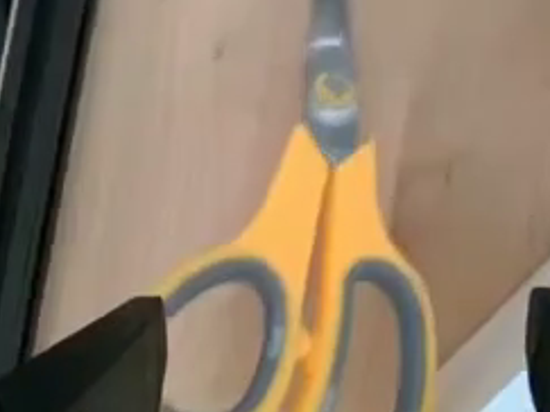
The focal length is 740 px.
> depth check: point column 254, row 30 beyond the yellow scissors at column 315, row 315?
Yes
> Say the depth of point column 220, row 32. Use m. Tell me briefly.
That's 0.244 meters.
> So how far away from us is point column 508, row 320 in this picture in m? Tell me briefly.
0.222 meters, roughly.
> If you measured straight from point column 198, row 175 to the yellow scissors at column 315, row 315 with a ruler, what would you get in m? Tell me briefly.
Looks like 0.092 meters.
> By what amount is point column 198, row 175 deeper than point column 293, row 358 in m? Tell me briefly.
About 0.085 meters further away.
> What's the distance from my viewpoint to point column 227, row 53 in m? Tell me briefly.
That's 0.244 meters.
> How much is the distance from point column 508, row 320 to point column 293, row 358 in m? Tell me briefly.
~0.092 meters
